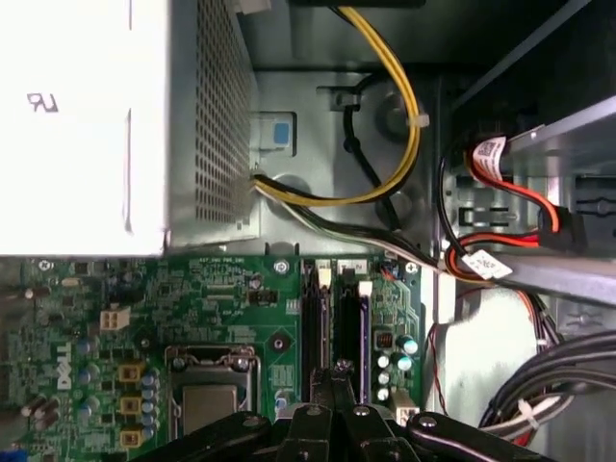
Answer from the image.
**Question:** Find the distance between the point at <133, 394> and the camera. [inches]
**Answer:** 8.3 in

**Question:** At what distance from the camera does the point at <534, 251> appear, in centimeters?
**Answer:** 14.5 cm

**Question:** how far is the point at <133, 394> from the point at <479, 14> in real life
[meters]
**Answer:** 0.254 m

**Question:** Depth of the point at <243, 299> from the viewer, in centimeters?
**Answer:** 21.5 cm

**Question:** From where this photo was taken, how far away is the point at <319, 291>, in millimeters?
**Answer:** 206 mm

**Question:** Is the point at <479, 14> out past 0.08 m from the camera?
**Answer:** yes

